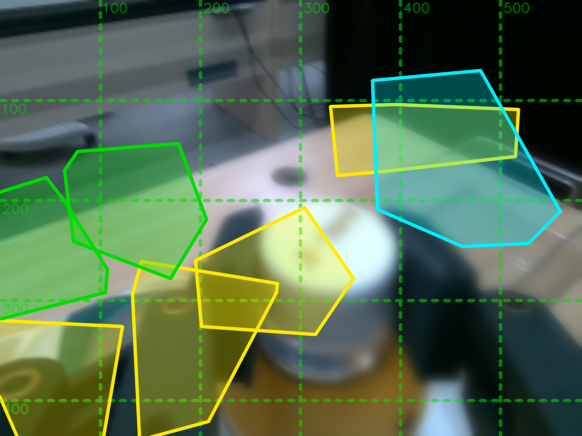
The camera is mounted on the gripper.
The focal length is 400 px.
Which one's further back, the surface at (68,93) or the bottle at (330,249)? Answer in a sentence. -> It's the surface at (68,93).
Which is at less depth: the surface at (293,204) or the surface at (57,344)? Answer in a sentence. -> The surface at (57,344) is closest.
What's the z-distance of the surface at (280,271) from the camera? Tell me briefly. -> About 3.3 in.
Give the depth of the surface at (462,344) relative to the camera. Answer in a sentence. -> It's 2.9 in away.
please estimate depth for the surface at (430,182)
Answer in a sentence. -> The surface at (430,182) sits about 21.3 in away.
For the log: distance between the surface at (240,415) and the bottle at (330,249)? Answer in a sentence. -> That's roughly 1.9 in.
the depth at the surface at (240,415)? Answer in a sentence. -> It's roughly 3.8 in from the lens.
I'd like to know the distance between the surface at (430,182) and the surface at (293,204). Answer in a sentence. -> The distance is about 7.6 in.
